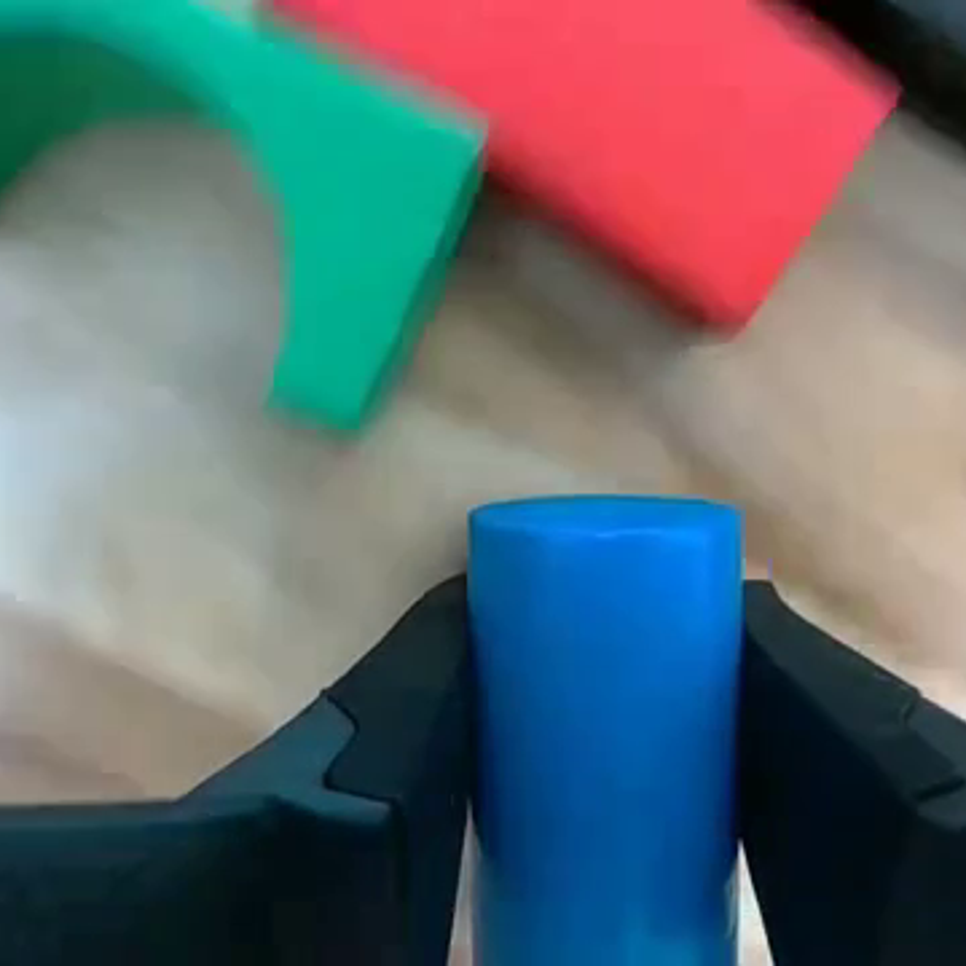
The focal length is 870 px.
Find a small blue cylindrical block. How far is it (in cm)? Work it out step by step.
Position in the image: (605, 572)
Edges: (481, 731), (733, 731)
Apparent span = 733 - 481 = 252 px
Real span ~ 2.4 cm
Distance = focal length * real span / apparent span = 870 * 2.4 / 252 = 8.3 cm
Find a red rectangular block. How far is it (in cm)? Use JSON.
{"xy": [682, 116], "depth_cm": 8.1}
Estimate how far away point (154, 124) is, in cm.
9.4
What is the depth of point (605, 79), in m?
0.079
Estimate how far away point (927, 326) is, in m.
0.105
